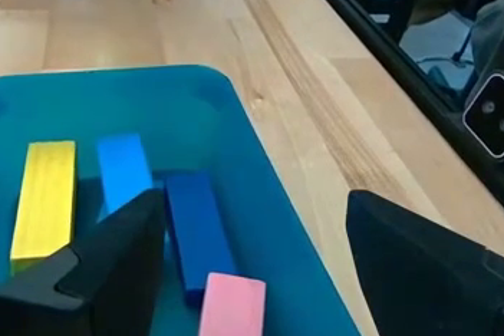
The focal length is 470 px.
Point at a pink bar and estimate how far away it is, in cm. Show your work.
Pixel: (227, 328)
Endpoints: (199, 328), (262, 333)
Size in pixels = sqrt((262 - 199)^2 + (333 - 328)^2) = 63 px
Physical size ≈ 2.4 cm
Distance = focal length * physical size / size in pixels = 470 * 2.4 / 63 = 17.9 cm
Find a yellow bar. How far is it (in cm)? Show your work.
Pixel: (43, 200)
Endpoints: (19, 202), (73, 210)
Size in pixels = sqrt((73 - 19)^2 + (210 - 202)^2) = 55 px
Physical size ≈ 2.3 cm
Distance = focal length * physical size / size in pixels = 470 * 2.3 / 55 = 19.7 cm
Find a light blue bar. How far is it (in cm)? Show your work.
Pixel: (122, 173)
Endpoints: (100, 175), (150, 171)
Size in pixels = sqrt((150 - 100)^2 + (175 - 171)^2) = 50 px
Physical size ≈ 2.4 cm
Distance = focal length * physical size / size in pixels = 470 * 2.4 / 50 = 22.6 cm
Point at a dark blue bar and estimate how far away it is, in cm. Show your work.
Pixel: (194, 226)
Endpoints: (174, 241), (223, 228)
Size in pixels = sqrt((223 - 174)^2 + (241 - 228)^2) = 51 px
Physical size ≈ 2.5 cm
Distance = focal length * physical size / size in pixels = 470 * 2.5 / 51 = 23.0 cm
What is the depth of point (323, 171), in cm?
29.4
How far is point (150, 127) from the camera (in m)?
0.26
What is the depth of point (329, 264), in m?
0.24
